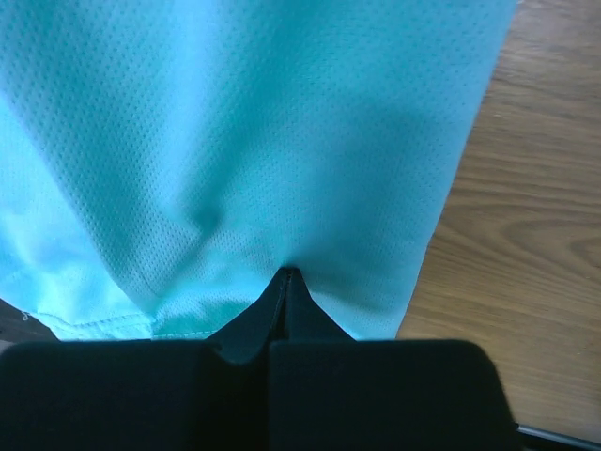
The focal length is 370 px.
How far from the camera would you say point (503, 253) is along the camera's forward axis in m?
0.114

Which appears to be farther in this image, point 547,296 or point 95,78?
point 547,296

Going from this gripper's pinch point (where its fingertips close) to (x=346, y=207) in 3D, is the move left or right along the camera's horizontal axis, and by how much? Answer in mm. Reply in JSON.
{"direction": "right", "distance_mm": 18}

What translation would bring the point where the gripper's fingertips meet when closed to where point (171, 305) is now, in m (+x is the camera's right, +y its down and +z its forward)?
(-0.051, 0.014, 0.010)

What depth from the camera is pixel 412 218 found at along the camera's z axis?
0.343 ft

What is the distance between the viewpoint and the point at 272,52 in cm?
7.7

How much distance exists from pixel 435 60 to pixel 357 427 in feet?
0.228

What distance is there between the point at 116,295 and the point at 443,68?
0.154 metres

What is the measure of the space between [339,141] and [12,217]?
0.122m

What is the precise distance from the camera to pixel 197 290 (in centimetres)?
14.7

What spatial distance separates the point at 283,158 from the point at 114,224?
0.063 meters

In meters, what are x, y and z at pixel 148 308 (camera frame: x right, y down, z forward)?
(-0.067, 0.035, 0.160)

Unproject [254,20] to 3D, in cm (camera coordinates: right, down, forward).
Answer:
(-1.0, -4.1, 7.2)

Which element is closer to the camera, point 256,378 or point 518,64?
point 256,378

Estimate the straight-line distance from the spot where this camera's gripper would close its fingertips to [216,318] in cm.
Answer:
3.8

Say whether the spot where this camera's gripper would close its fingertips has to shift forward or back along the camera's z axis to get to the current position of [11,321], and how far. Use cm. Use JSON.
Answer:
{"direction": "forward", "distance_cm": 15.4}

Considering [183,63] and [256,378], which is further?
[183,63]

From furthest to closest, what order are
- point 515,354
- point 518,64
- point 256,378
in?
1. point 515,354
2. point 518,64
3. point 256,378

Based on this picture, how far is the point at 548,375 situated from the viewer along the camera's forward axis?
7.10 inches

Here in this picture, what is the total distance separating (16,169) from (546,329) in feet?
0.662

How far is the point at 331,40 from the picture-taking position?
75 millimetres

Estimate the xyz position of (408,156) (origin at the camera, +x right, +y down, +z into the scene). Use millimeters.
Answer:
(26, -17, 90)

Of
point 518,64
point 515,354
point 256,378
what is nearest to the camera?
point 256,378

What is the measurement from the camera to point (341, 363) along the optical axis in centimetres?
3.2

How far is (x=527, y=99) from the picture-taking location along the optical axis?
75mm

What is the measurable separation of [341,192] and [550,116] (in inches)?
2.00

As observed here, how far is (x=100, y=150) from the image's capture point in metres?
0.099
